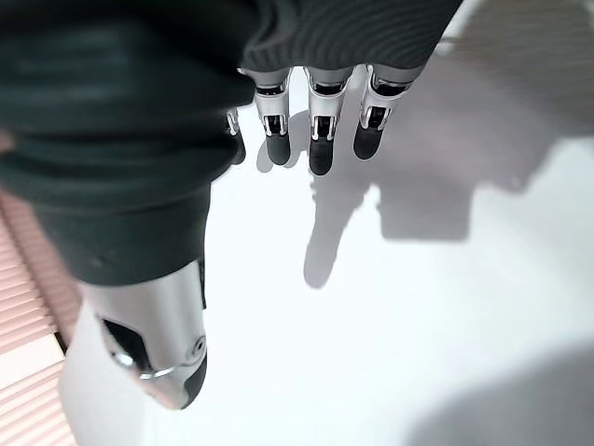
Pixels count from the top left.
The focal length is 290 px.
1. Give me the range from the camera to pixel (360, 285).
approx. 22.6 cm
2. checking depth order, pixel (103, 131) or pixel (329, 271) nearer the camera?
pixel (103, 131)
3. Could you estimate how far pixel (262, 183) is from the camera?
approx. 28.1 cm
